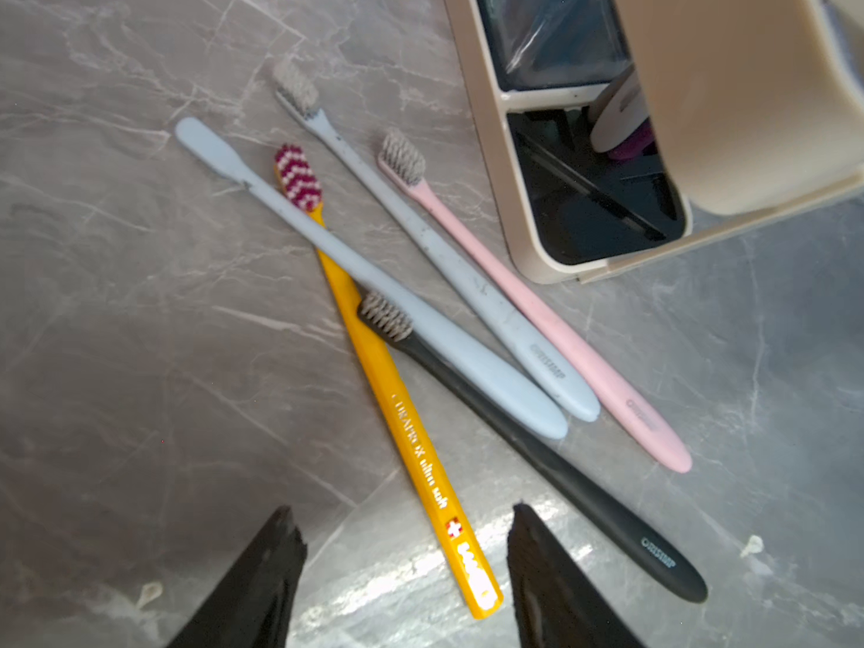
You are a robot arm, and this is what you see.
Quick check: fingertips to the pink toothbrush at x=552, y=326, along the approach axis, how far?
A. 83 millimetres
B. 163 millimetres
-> A. 83 millimetres
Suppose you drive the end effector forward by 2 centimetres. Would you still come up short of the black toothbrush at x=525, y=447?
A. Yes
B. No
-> A. Yes
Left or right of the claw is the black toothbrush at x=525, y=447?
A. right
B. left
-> A. right
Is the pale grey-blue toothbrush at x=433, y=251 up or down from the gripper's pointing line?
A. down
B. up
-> B. up
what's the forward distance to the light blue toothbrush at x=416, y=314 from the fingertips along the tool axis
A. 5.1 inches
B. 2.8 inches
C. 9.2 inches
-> B. 2.8 inches
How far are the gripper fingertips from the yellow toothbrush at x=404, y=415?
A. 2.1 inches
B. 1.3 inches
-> A. 2.1 inches
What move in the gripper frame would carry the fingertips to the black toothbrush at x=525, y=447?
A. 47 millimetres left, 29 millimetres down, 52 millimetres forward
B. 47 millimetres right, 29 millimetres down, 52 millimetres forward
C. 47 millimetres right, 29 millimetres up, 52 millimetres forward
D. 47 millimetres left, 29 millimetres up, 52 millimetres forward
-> B. 47 millimetres right, 29 millimetres down, 52 millimetres forward
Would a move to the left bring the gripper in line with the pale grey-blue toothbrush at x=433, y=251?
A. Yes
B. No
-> B. No
